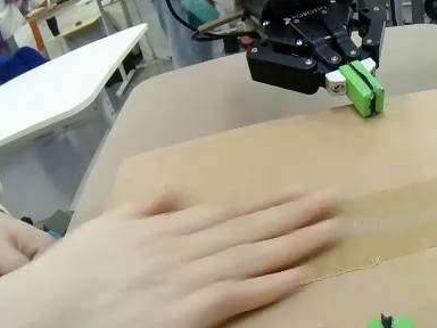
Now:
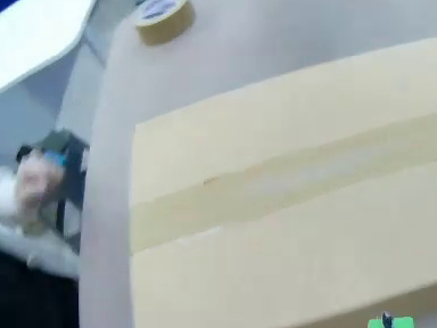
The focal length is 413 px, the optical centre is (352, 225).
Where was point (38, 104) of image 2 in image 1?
[52, 187]
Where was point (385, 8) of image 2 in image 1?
out of view
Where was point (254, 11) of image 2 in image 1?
hidden
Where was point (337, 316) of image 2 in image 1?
out of view
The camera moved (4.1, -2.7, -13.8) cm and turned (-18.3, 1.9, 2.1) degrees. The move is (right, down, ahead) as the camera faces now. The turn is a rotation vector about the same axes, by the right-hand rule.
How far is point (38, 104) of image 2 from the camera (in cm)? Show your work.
Same point in image 1: (52, 187)
Lens distortion: too large to triangulate
Estimated depth ≈ 195.9 cm
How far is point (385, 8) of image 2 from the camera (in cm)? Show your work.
Same point in image 1: out of view, so can't triangulate
Estimated depth ≈ 59.3 cm
